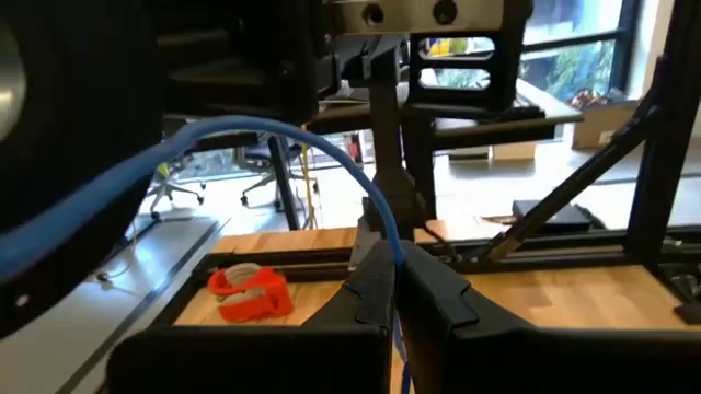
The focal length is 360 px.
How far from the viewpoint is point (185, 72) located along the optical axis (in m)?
0.096

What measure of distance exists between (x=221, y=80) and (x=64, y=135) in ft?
0.141

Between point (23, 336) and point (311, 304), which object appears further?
point (23, 336)

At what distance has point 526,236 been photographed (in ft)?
1.787

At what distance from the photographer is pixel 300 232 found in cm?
77.7

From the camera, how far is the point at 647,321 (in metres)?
0.441

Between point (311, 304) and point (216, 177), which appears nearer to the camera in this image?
point (311, 304)

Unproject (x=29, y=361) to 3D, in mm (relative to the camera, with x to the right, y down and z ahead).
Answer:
(-1633, 812, 1768)

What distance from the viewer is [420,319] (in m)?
0.073

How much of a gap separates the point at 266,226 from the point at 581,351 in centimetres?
285.3

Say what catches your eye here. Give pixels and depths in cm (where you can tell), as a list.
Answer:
- red tape roll (250, 292): 53.3 cm
- blue cord (266, 125)

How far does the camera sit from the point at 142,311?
2.013m

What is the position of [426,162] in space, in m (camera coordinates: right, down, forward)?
(0.193, -0.100, 0.939)

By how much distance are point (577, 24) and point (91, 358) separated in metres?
4.113

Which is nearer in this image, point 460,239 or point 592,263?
point 592,263

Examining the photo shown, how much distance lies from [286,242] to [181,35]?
0.676 m

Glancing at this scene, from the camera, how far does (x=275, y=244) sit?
74.8 cm

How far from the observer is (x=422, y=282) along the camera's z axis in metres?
0.076
